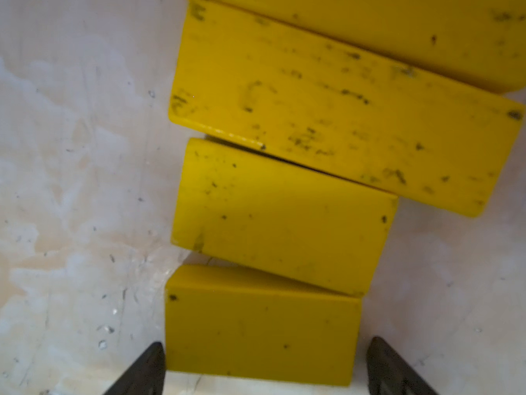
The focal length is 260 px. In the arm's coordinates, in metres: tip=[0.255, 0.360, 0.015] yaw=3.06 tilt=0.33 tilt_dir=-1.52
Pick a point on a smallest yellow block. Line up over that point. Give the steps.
Smallest yellow block: pixel (262, 329)
Where the gripper would land: (263, 361)
Offset right in the image ≈ 0.000 m
Offset up in the image ≈ 0.018 m
Image right, in the arm's axes = (cos(yaw), sin(yaw)) = (cos(3.06), sin(3.06)) = (-0.997, 0.082)
Image up, in the arm's axes = (-sin(yaw), cos(yaw)) = (-0.082, -0.997)
Move = offset right × image right + offset up × image up = 0.000 × (-0.997, 0.082) + 0.018 × (-0.082, -0.997) = (-0.001, -0.018) m
New position = tip + move = (0.255, 0.360) + (-0.001, -0.018) = (0.254, 0.342) m
Length of the move = √((-0.001)² + (-0.018)²) = 0.018 m
Lined up already (within 0.02 m)? 0.018 < 0.02, so yes
